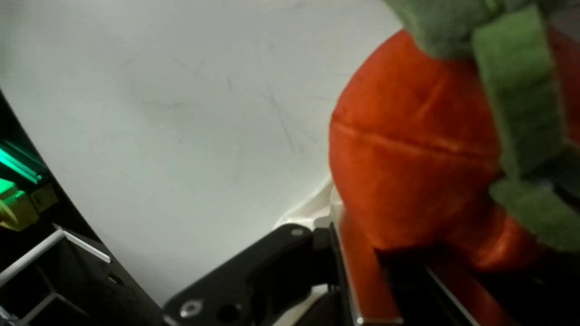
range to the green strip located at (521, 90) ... 7.2 cm
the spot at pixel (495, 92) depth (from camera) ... 7.5 cm
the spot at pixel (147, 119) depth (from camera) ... 20.5 cm
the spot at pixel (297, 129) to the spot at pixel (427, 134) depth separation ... 8.8 cm
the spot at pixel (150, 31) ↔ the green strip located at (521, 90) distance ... 16.4 cm
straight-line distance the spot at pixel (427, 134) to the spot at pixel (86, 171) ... 26.4 cm
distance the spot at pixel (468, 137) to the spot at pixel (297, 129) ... 9.8 cm
